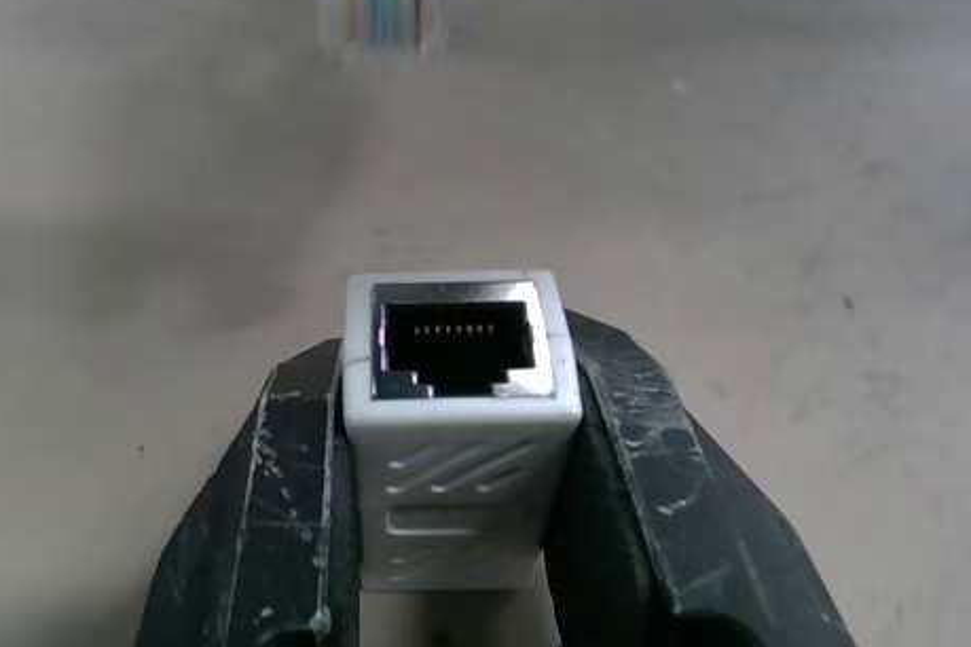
- physical length of the white coupler: 34 millimetres.
- grip width for the white coupler: 20 millimetres.
- the white coupler depth estimate: 73 millimetres.
